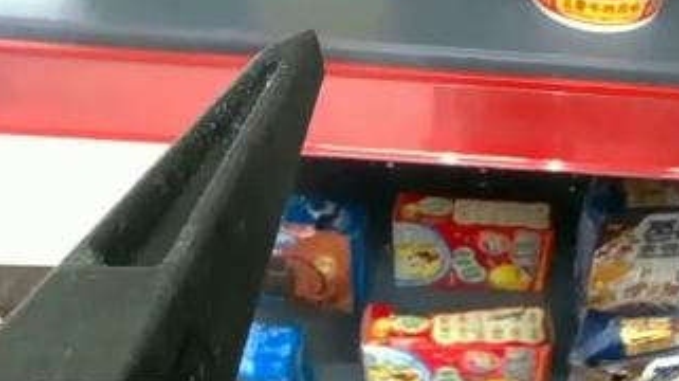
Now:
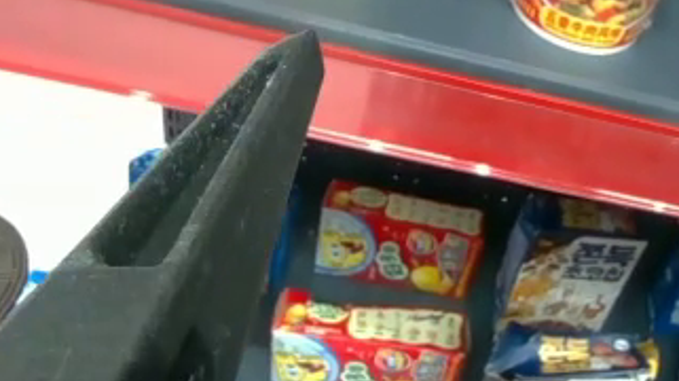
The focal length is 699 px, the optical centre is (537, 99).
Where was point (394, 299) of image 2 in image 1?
[475, 301]
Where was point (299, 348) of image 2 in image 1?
[390, 360]
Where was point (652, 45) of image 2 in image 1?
[678, 13]
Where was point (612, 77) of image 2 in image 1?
[637, 52]
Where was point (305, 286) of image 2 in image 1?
[387, 300]
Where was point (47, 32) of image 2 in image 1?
[95, 96]
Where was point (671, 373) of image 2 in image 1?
out of view
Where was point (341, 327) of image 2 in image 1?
[426, 335]
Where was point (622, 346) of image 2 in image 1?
out of view
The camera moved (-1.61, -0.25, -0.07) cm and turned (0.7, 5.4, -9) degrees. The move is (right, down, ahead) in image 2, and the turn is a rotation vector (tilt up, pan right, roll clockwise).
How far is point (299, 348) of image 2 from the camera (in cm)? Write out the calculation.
Same point in image 1: (390, 360)
Lens distortion: small
With the camera's turn undone = (390, 360) rotated by (-0.7, -5.4, 9) degrees = (278, 345)
Parallax in x = 278 - 299 = -21 px
Pixels from centre = 278 - 537 = -259 px
Depth = (focal length * move right - pixels from centre * move ahead) / parallax = (699 * (-1.61) - (-259) * (-0.07)) / (-21) = (-1125.39 - 18.13) / (-21) = -1143.52 / (-21) = 54.5 cm
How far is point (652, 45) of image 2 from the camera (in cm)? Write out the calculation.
Same point in image 1: (678, 13)
Lens distortion: small
With the camera's turn undone = (678, 13) rotated by (-0.7, -5.4, 9) degrees = (621, 40)
Parallax in x = 621 - 652 = -31 px
Pixels from centre = 621 - 537 = 84 px
Depth = (focal length * move right - pixels from centre * move ahead) / parallax = (699 * (-1.61) - 84 * (-0.07)) / (-31) = (-1125.39 - (-5.88)) / (-31) = -1119.51 / (-31) = 36.1 cm
